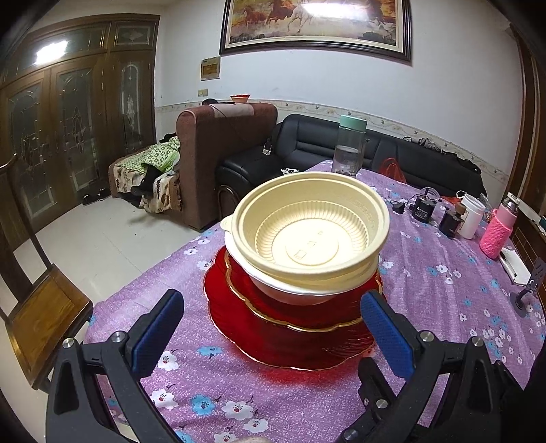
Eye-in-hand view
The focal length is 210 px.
The surface at (262,328) is how far from the surface at (182,81)?
A: 307.7 centimeters B: 162.1 centimeters
-> A: 307.7 centimeters
checking depth order, the surface at (306,233) or the surface at (182,81) nearer the camera?
A: the surface at (182,81) B: the surface at (306,233)
-> B: the surface at (306,233)
Depth order question: does the surface at (214,339) come after the surface at (181,77) going away from the camera?
A: Yes B: No
-> B: No
what's the real distance the surface at (181,77) to the surface at (202,153)
A: 660.0 centimeters B: 355.7 centimeters C: 191.7 centimeters
-> C: 191.7 centimeters
What's the depth to the surface at (202,153)?
A: 242.4 centimeters B: 125.5 centimeters
-> B: 125.5 centimeters
What's the depth of the surface at (262,328) in this frame?
A: 16.6 centimeters B: 33.1 centimeters C: 23.5 centimeters
-> A: 16.6 centimeters
